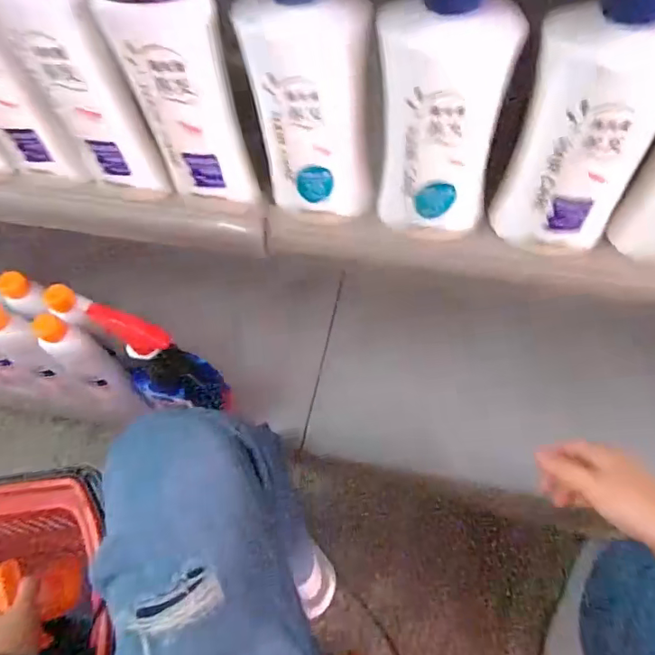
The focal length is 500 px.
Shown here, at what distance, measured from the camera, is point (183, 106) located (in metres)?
0.366

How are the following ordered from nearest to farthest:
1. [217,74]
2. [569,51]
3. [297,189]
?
[569,51]
[217,74]
[297,189]

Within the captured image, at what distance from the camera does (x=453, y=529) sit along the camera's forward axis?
0.834m

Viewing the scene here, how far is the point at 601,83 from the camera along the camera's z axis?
27.5 centimetres

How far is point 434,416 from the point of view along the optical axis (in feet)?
2.775

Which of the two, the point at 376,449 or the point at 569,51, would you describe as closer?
the point at 569,51

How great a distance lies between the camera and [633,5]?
0.258 m

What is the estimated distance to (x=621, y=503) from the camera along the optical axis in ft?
1.304

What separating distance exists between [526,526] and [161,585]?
0.597m

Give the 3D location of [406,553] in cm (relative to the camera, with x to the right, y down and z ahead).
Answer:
(12.9, 35.9, 83.0)

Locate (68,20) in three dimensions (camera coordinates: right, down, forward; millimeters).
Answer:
(-176, -210, 333)

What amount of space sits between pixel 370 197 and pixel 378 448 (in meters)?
0.540

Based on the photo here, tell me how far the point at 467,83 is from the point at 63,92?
0.299m

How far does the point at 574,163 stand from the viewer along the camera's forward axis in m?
0.321

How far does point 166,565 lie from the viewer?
401 millimetres

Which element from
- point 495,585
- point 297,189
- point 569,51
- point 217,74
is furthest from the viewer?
point 495,585

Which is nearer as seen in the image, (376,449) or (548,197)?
(548,197)

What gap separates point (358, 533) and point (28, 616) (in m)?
0.474

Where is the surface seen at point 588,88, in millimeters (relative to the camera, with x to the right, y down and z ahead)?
(154, -140, 279)

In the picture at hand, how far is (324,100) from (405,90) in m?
0.058

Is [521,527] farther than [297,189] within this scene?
Yes

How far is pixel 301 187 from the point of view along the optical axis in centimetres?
40.8

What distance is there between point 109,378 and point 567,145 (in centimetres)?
64.0
